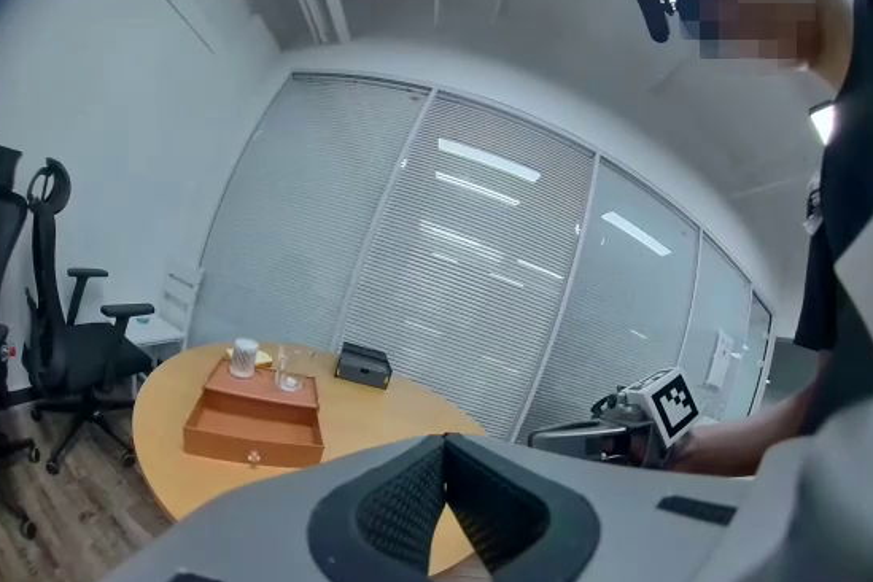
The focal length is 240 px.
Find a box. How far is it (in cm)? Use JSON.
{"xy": [361, 363], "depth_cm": 88.2}
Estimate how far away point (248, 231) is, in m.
1.190
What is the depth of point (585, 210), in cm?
121.5
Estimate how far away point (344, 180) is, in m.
1.204
